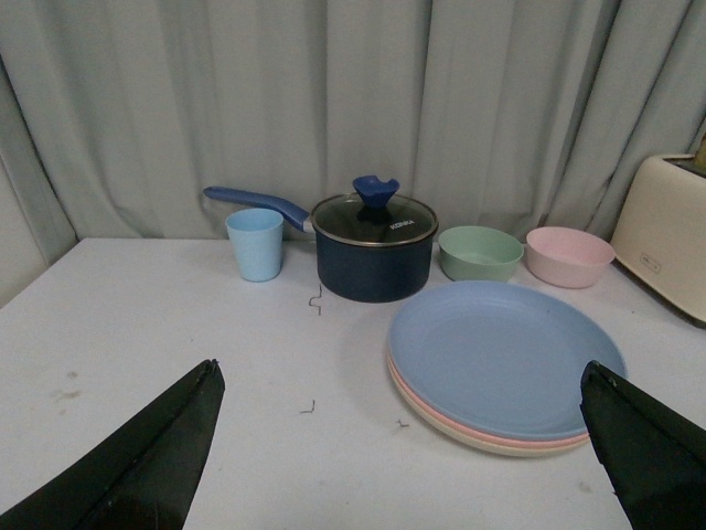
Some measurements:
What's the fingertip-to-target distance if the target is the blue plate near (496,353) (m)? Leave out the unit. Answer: 0.406
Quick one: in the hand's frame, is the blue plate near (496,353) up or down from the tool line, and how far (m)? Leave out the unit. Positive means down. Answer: 0.245
